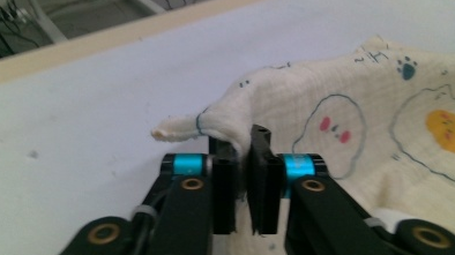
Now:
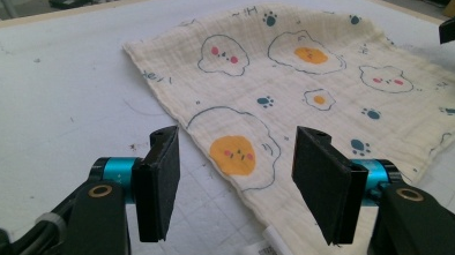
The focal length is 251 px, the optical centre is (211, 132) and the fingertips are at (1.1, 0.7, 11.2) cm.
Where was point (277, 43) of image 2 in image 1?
[410, 106]
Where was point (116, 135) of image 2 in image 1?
out of view
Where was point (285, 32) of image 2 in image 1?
[424, 89]
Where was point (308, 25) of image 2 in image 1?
out of view
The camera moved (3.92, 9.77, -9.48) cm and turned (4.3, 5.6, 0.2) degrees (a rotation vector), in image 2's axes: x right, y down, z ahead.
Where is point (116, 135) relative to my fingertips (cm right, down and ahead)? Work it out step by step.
Same point in image 1: out of view, so can't triangulate
Estimated depth ≈ 18.2 cm
Right of the camera = (x − centre x) × depth ÷ focal length = (116 − 211) × 18.2 ÷ 251 = -6.9 cm
Down from the camera = (y − centre y) × depth ÷ focal length = (135 − 132) × 18.2 ÷ 251 = 0.2 cm
Offset = (right, down, depth) − fingertips = (-6.9, 0.2, 18.2) − (1.1, 0.7, 11.2) = (-8.0, -0.5, 7.0) cm
Between the fingers? no
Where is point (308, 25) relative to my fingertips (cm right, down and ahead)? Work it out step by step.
Same point in image 1: out of view, so can't triangulate
Estimated depth ≈ 28.7 cm
Right of the camera ≈ 11.2 cm
Down from the camera ≈ -12.4 cm
Offset = (right, down, depth) − fingertips = (11.2, -12.4, 28.7) − (1.1, 0.7, 11.2) = (10.1, -13.1, 17.5) cm
Between the fingers? no
